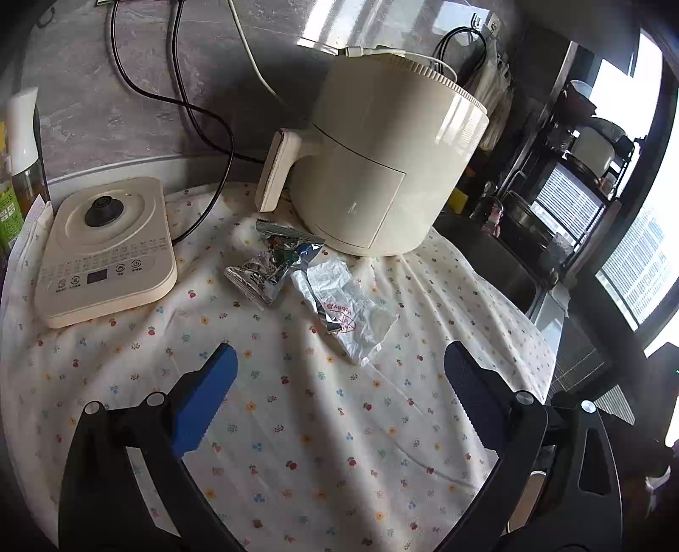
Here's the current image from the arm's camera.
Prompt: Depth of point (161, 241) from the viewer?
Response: 22.1 cm

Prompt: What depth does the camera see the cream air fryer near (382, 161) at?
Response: 25.5 cm

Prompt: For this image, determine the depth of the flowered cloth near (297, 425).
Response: 17.6 cm

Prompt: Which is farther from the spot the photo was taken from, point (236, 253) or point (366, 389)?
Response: point (236, 253)

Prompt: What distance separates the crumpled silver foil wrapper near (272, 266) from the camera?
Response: 24.6 cm

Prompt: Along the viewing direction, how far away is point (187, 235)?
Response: 26.7 cm

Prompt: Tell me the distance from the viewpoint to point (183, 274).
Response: 23.1 cm

